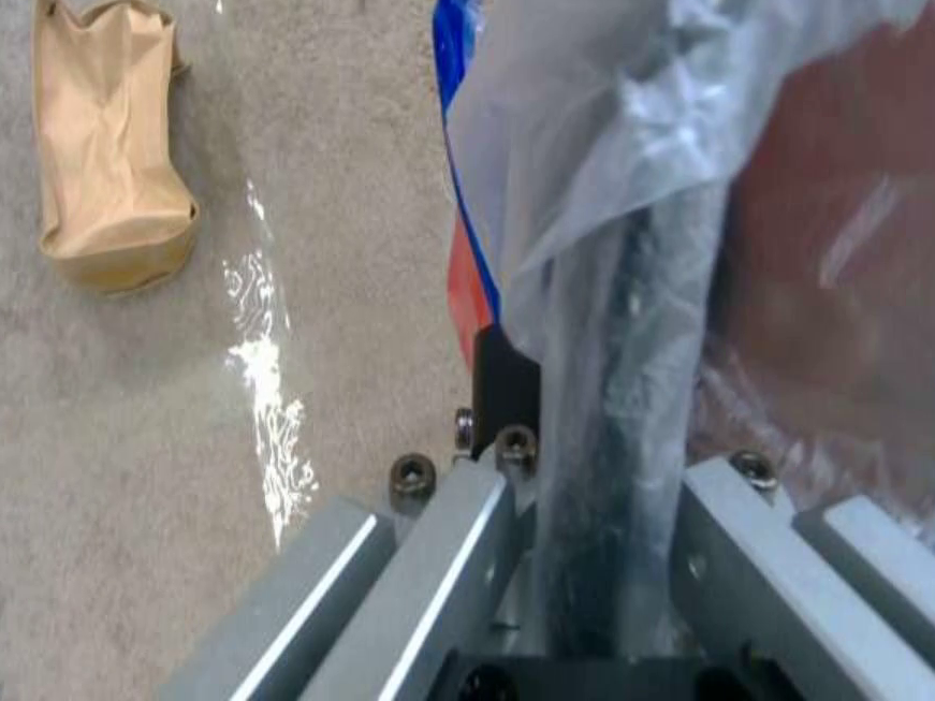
Question: Let me know whether the brown carton exceeds 20 cm in width. Yes or no?
Answer: No

